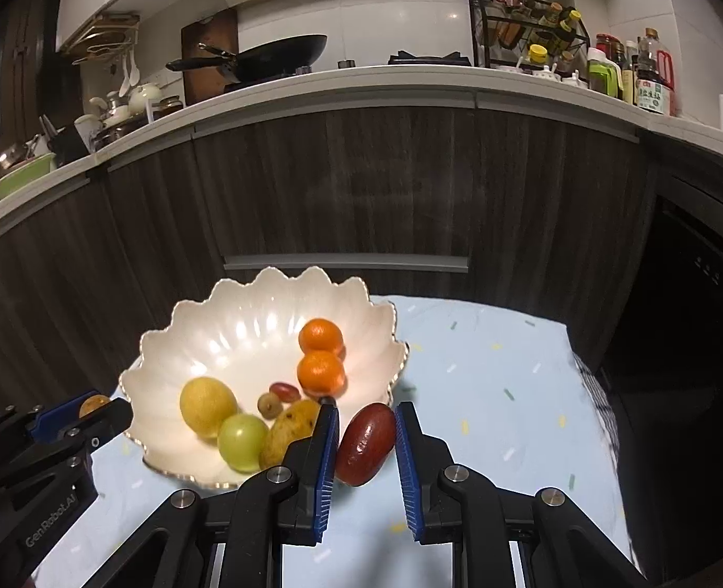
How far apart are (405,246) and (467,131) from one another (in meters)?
0.268

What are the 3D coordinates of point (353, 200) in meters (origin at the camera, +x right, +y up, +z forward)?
(-0.015, 0.185, 0.623)

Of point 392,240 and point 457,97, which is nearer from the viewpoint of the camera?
point 457,97

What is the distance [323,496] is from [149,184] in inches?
34.07

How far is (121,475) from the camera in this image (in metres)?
0.214

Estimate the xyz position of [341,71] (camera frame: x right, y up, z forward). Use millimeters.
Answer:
(-35, 391, 464)

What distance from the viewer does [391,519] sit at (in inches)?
7.65

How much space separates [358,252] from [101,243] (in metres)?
0.741

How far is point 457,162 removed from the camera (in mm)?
542

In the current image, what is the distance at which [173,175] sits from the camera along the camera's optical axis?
642 mm

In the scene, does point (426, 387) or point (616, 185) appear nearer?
point (426, 387)

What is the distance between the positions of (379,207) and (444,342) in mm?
351

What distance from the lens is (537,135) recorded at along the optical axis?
0.474 metres

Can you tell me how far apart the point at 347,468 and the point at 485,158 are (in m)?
0.577

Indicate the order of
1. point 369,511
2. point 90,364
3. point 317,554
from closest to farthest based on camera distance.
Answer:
1. point 317,554
2. point 369,511
3. point 90,364

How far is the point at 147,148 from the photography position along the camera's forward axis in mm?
606

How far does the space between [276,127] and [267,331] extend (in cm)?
42.2

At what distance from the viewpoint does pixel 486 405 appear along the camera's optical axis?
0.276 metres

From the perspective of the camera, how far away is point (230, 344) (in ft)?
1.193

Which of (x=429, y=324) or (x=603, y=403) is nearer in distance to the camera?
(x=603, y=403)

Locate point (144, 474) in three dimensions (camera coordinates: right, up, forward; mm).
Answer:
(-212, -166, 221)

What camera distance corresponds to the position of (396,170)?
1.885ft

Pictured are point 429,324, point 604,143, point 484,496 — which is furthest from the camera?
point 604,143
